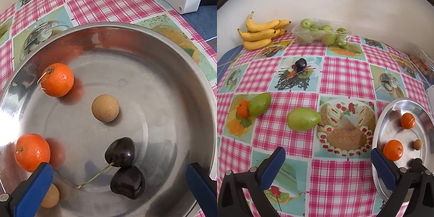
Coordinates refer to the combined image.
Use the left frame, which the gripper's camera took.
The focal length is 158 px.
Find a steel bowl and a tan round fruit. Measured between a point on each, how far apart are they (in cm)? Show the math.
Steel bowl: pixel (208, 106), depth ≈ 11.3 cm
Tan round fruit: pixel (105, 107), depth ≈ 13.9 cm
Offset across the image ≈ 8.4 cm
Depth offset = 13.9 - 11.3 = 2.6 cm
Total distance = √(offset across the image² + depth offset²) = √(8.4² + 2.6²) = 8.8 cm
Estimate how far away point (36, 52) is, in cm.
15.7
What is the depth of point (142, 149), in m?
0.146
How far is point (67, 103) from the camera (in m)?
0.171
